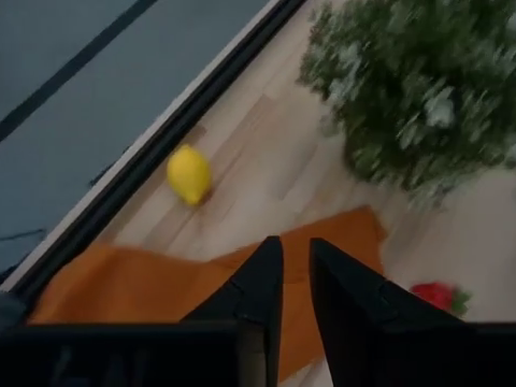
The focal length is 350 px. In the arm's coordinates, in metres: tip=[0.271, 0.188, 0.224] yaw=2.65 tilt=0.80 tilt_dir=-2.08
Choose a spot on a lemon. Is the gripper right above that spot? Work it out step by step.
Lemon: pixel (188, 174)
Spot straight below the gripper: (274, 328)
Gap right in the picture: about -0.082 m
Gap up in the picture: about 0.136 m
Picture right, in the arm's axes = (cos(yaw), sin(yaw)) = (cos(2.65), sin(2.65)) = (-0.882, 0.472)
Picture up, in the arm's axes = (-sin(yaw), cos(yaw)) = (-0.472, -0.882)
Move = gap right * picture right + gap up * picture up = -0.082 * (-0.882, 0.472) + 0.136 * (-0.472, -0.882) = (0.008, -0.159) m
New position = tip + move = (0.271, 0.188) + (0.008, -0.159) = (0.279, 0.029) m
Length of the move = sqrt(0.008^2 + (-0.159)^2) = 0.159 m
Lined up (within 0.02 m)? 0.159 >= 0.02, so no
